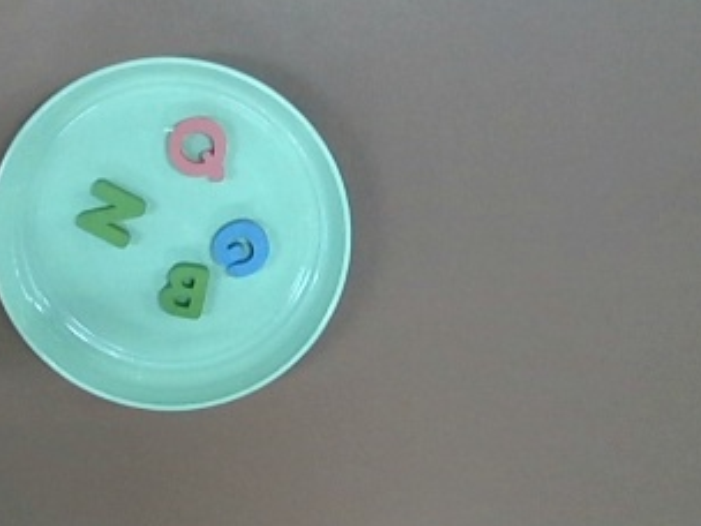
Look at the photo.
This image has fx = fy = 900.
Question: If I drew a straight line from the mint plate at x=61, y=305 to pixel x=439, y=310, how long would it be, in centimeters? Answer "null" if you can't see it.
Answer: 21.9cm.

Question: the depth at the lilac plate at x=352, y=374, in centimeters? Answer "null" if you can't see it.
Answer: null

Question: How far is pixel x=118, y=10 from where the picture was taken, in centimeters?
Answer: 46.3cm.

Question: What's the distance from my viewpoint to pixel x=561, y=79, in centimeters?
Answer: 50.8cm.

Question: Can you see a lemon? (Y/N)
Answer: N.

